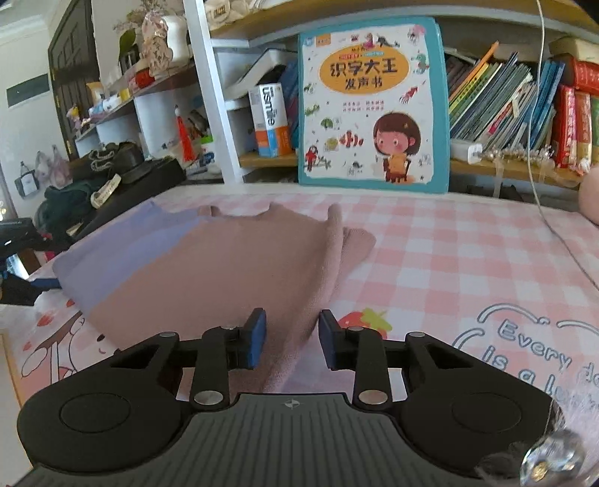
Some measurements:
Q: Could you work out the distance between the large picture book seen at (x=374, y=105) and the pink checked table mat seen at (x=449, y=270), in metres?
A: Approx. 0.282 meters.
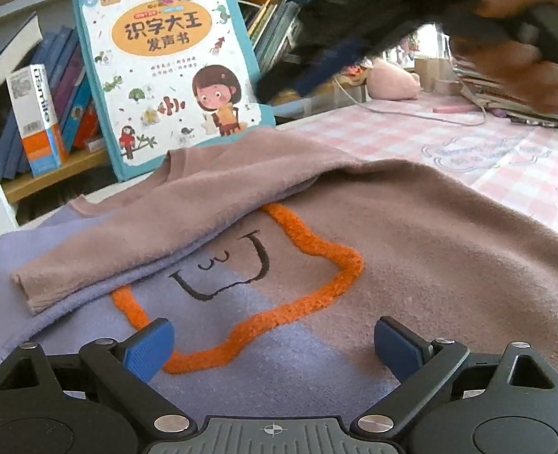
Q: Could you work out the distance between the sweater seen at (x=437, y=242) and pixel (x=63, y=58), in metres?
A: Approx. 0.516 meters.
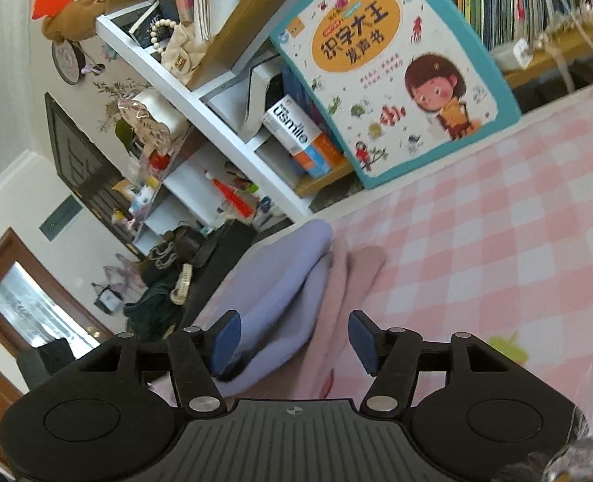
Q: Could you work out the distance between the book seen at (x=395, y=69) and the pink garment seen at (x=355, y=274), in metres?
A: Approx. 0.251 meters.
